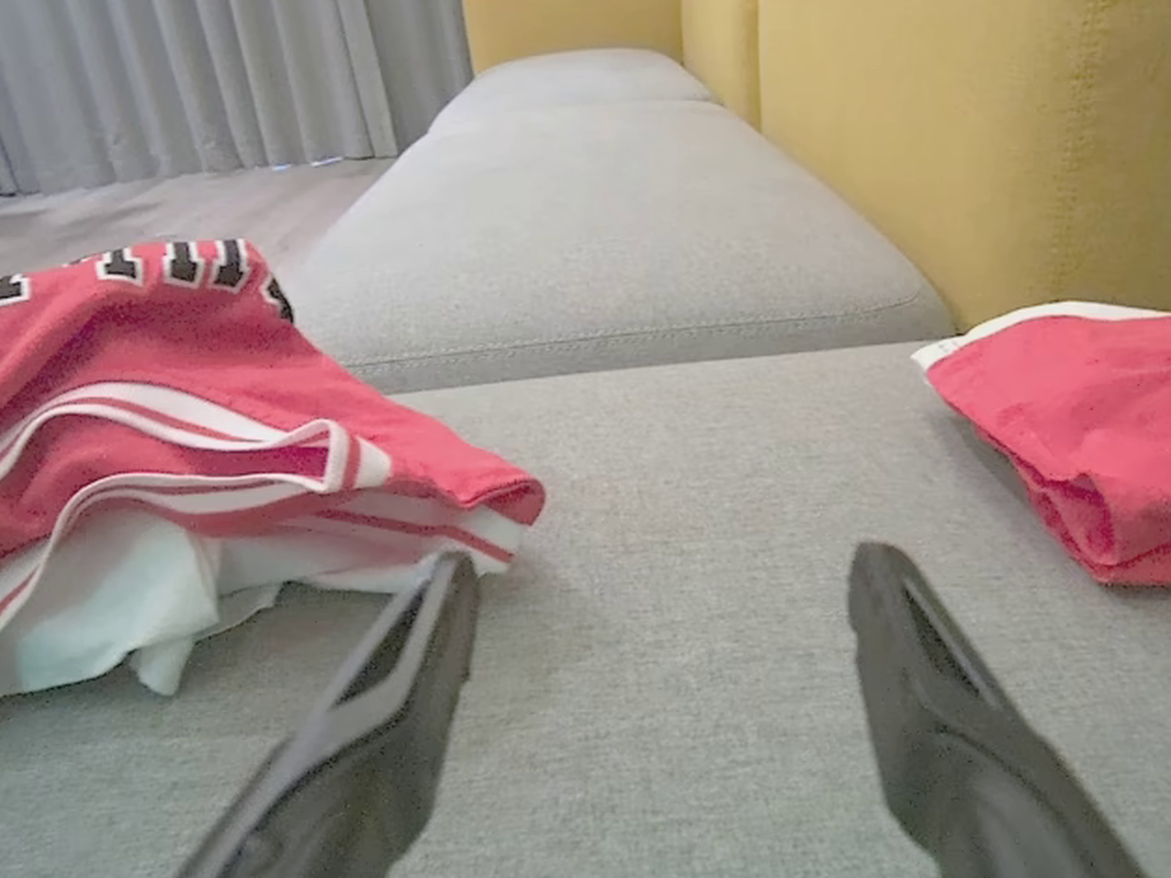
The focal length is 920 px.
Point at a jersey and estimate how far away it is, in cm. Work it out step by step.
Location: (71, 465)
Edges: (9, 277), (119, 665)
Size in pixels = sqrt((119 - 9)^2 + (665 - 277)^2) = 403 px
True size: about 12.0 cm
Depth = focal length * true size / size in pixels = 920 * 12.0 / 403 = 27.4 cm
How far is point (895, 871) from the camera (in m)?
0.202
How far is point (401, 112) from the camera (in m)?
3.509
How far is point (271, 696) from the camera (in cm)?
25.7
